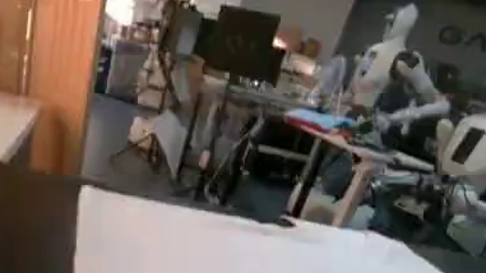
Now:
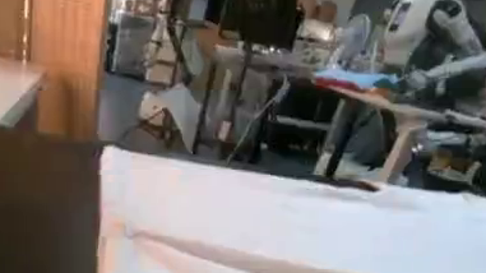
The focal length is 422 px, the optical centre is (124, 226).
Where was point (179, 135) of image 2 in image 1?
[165, 159]
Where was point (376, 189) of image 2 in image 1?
[293, 226]
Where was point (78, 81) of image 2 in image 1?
[69, 112]
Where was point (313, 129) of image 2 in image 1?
[292, 158]
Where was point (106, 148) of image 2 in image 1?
[83, 187]
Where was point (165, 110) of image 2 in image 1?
[152, 135]
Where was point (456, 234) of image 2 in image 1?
[336, 263]
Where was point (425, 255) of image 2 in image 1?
out of view
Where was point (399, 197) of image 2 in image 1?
[307, 233]
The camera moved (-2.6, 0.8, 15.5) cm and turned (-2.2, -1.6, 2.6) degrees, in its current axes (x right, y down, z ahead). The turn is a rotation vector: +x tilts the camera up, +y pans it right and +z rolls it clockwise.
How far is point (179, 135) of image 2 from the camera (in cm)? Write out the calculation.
Same point in image 1: (165, 159)
Lens distortion: small
Corrected for the turn = (165, 159) rotated by (2.2, 1.6, -2.6) degrees = (174, 140)
Shift in x = 174 - 179 = -5 px, too small to triangulate
Depth by eye ≈ 379.3 cm
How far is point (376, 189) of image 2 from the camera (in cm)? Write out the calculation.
Same point in image 1: (293, 226)
Lens distortion: small
Corrected for the turn = (293, 226) rotated by (2.2, 1.6, -2.6) degrees = (306, 202)
Shift in x = 306 - 376 = -70 px
Pixels from centre = 306 - 124 = 182 px
Depth = (focal length × move right - pixels from centre × move ahead) / shift = (422 × (-2.6) - 182 × 15.5) / (-70) = (-1097.2 - 2821) / (-70) = -3918.2 / (-70) = 56.0 cm
